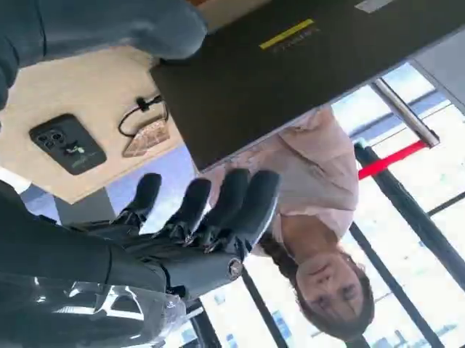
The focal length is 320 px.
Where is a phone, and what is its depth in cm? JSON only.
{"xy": [66, 143], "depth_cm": 52.5}
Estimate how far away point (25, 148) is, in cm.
51.3
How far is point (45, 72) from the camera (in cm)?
41.3
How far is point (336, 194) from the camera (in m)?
0.88
